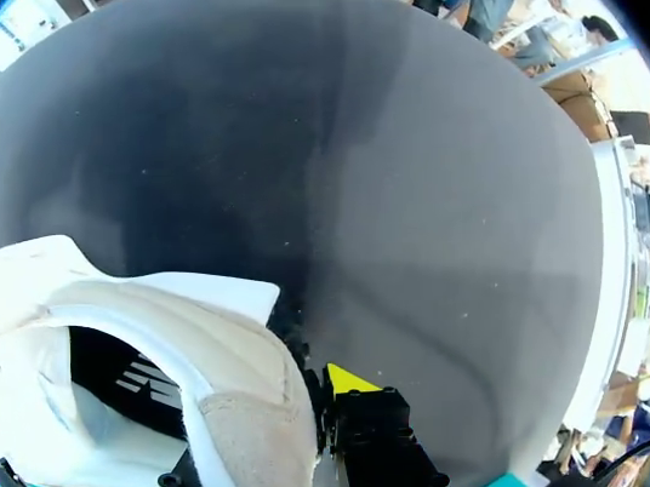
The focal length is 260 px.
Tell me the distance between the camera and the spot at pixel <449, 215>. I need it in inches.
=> 6.9
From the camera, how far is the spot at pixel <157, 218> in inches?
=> 5.1
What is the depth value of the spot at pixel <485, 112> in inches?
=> 7.6
